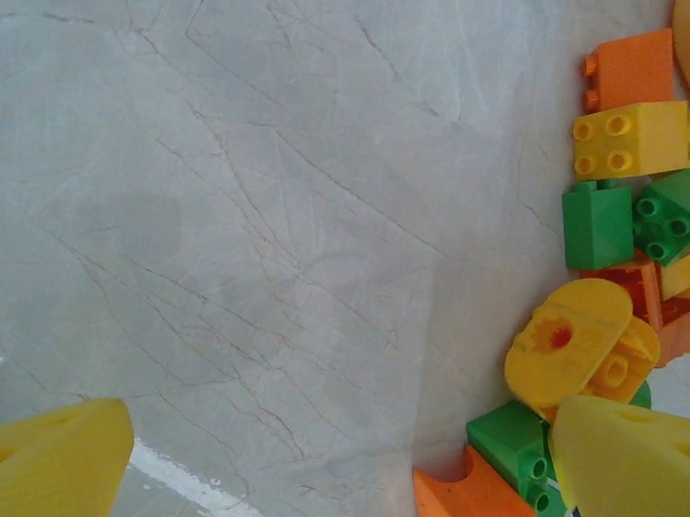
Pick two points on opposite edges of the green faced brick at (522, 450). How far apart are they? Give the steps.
Actual size ≈ 2.5 cm
Endpoints: (500, 473), (542, 431)
Size in the image = sqrt((542 - 500)^2 + (473 - 431)^2) = 59 px
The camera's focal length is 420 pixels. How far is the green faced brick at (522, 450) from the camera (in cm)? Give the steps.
Distance = focal length * actual size / size in the image = 420 * 2.5 / 59 = 17.8 cm
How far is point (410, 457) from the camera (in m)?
0.182
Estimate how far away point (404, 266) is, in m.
0.173
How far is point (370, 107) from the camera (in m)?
0.161
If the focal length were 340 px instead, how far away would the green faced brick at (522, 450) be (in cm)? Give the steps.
Distance = focal length * actual size / size in the image = 340 * 2.5 / 59 = 14.4 cm
